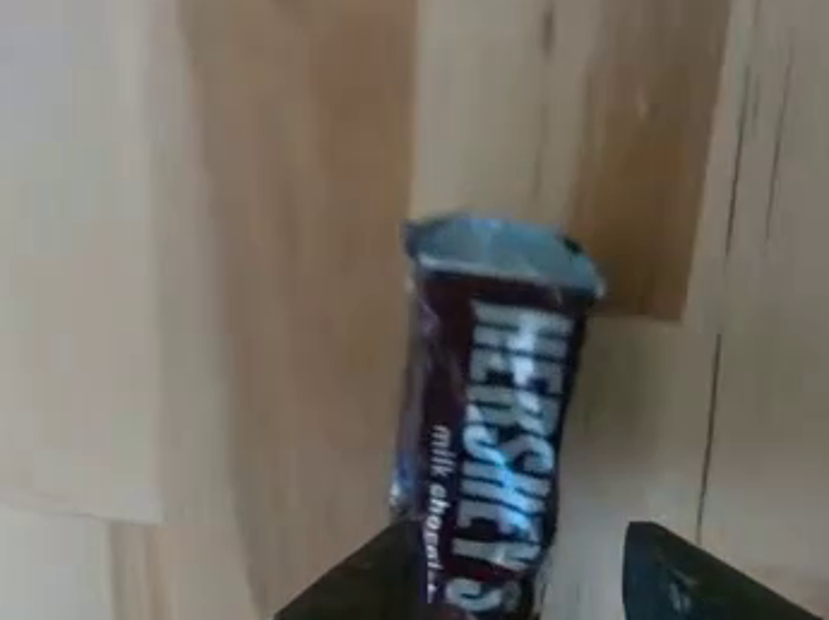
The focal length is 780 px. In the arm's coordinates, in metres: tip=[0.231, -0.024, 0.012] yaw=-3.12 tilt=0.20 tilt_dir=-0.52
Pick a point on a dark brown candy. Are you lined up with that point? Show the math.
Dark brown candy: pixel (493, 479)
Spot straight below the gripper: (541, 526)
Gap right in the image ≈ -0.008 m
Gap up in the image ≈ 0.007 m
Image right, in the arm's axes = (cos(yaw), sin(yaw)) = (cos(-3.12), sin(-3.12)) = (-1.000, -0.022)
Image up, in the arm's axes = (-sin(yaw), cos(yaw)) = (0.022, -1.000)
Move = gap right * image right + gap up * image up = -0.008 * (-1.000, -0.022) + 0.007 * (0.022, -1.000) = (0.008, -0.007) m
New position = tip + move = (0.231, -0.024) + (0.008, -0.007) = (0.239, -0.031) m
Length of the move = sqrt(0.008^2 + (-0.007)^2) = 0.011 m
Lined up (within 0.02 m)? 0.011 < 0.02, so yes
